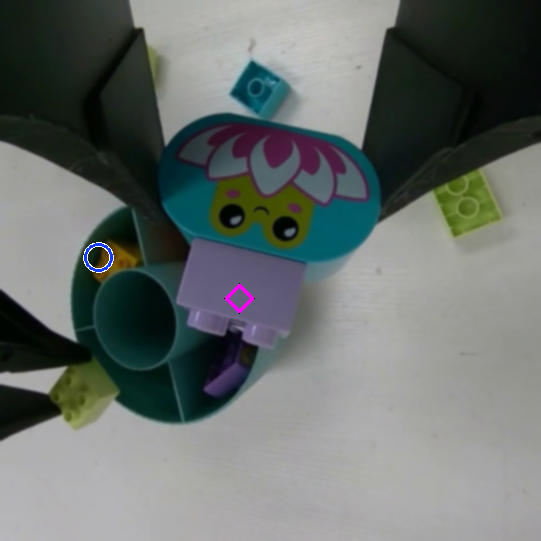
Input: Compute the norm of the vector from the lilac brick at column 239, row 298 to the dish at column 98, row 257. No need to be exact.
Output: 9 inches
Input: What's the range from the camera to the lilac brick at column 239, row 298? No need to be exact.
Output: 5 inches
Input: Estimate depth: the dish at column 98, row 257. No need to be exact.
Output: 13 inches
